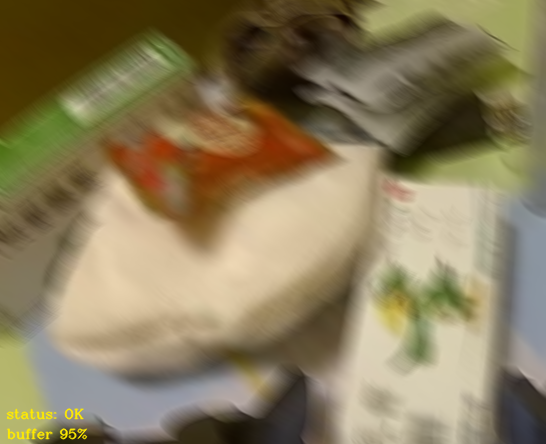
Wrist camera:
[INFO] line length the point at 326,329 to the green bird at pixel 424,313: 4.7 centimeters
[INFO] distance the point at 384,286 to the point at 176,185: 6.2 centimeters
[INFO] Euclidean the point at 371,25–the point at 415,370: 19.4 centimeters
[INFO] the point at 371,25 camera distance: 28.9 centimeters
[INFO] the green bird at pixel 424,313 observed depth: 15.7 centimeters
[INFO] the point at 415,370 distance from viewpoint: 14.7 centimeters
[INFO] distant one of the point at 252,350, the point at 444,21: The point at 444,21
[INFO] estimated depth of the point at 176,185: 16.3 centimeters
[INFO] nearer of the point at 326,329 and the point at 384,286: The point at 384,286
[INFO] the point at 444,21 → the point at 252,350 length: 15.5 centimeters
